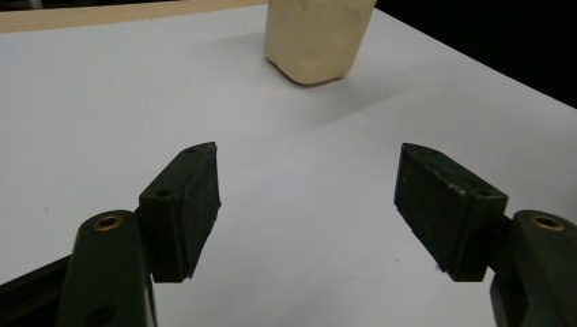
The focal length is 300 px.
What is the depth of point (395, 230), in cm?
20.4
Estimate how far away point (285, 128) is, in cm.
25.7
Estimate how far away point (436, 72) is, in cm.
39.9
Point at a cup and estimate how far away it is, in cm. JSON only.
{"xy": [317, 37], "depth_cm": 26.4}
